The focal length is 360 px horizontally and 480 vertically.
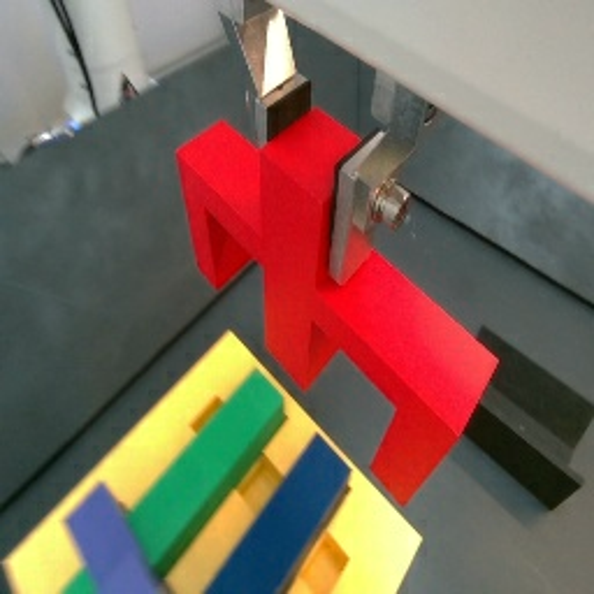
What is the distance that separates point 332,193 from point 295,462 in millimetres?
208

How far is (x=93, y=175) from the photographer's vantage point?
1.310 ft

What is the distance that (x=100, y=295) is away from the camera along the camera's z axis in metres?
0.401

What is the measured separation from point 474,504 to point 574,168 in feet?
1.175

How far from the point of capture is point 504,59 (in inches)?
2.33

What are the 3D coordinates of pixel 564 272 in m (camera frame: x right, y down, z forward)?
(0.366, -0.027, 0.479)

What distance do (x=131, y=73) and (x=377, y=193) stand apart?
53.5 cm

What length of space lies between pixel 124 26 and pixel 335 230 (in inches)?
20.14

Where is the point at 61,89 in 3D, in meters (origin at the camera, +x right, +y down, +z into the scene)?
(-0.512, -0.354, 0.806)

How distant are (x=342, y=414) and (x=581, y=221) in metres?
0.374

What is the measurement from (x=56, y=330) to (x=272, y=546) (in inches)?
11.09

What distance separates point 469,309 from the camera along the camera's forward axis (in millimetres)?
469

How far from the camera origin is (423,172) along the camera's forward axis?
576mm

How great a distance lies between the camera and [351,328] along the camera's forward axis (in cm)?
13.7

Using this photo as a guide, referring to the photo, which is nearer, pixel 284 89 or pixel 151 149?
pixel 284 89

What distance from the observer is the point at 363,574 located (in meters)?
0.272

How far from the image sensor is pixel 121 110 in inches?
16.33

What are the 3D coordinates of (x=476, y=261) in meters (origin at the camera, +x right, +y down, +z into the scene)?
(0.266, -0.041, 0.514)

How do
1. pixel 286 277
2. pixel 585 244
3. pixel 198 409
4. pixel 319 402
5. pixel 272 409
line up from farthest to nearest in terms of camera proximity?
1. pixel 585 244
2. pixel 319 402
3. pixel 198 409
4. pixel 272 409
5. pixel 286 277

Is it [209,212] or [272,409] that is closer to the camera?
[209,212]

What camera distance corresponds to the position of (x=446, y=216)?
22.11 inches

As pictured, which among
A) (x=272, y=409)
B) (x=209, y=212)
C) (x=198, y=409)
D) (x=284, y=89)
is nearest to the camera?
(x=284, y=89)
